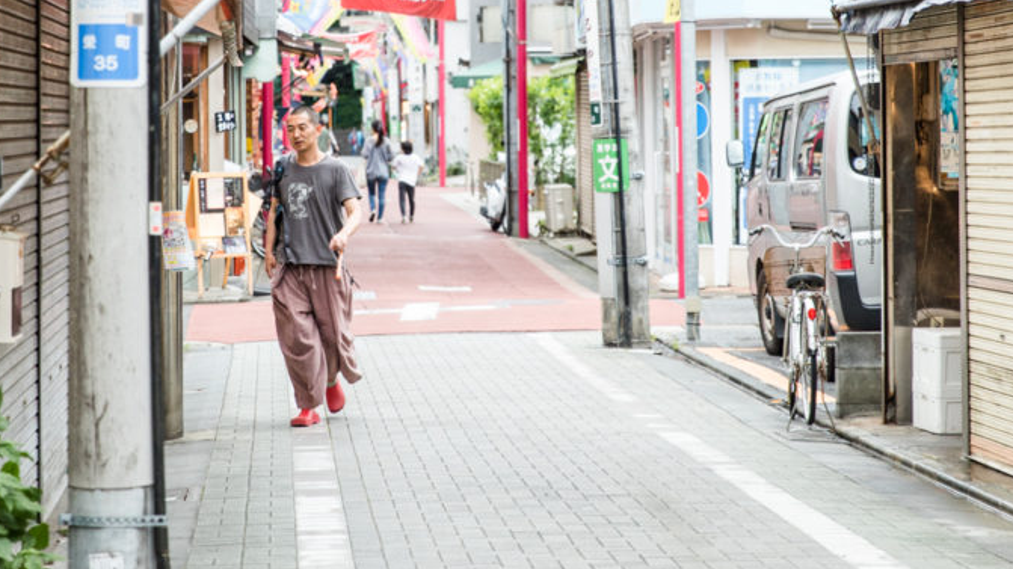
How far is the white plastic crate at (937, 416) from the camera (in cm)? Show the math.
Edge pixels: (912, 413), (962, 413)
Physical size: about 31.3 cm
Apparent size = 962 - 912 = 50 px
Focal length: about 1830 px
Depth = focal length * physical size / apparent size = 1830 * 31.3 / 50 = 1145.6 cm
